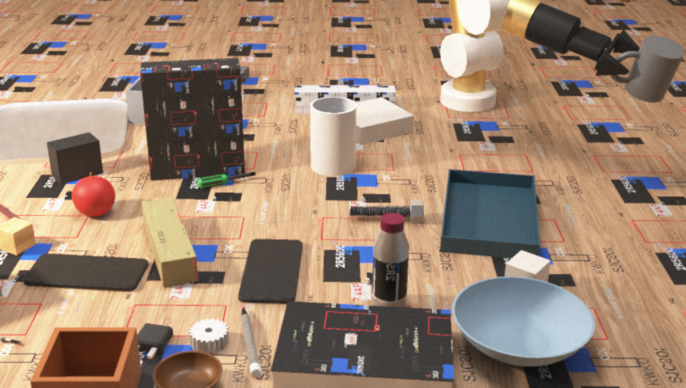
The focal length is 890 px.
distance the phone @ [271, 272] to the marker @ [250, 344]: 0.6 ft
the marker @ [250, 344] distance to camera: 3.5 ft
farther of the screwdriver @ [220, 179] and the spot at [534, 274]: the screwdriver @ [220, 179]
d(the screwdriver @ [220, 179], the spot at [2, 125]): 1.7 ft
closer one (the spot at [2, 125], the phone @ [271, 272]): the phone @ [271, 272]
depth to the spot at [583, 214]: 4.6 ft
depth reading for the spot at [565, 211]: 4.6 ft
more distant: the spot at [470, 265] or the spot at [95, 163]: the spot at [95, 163]
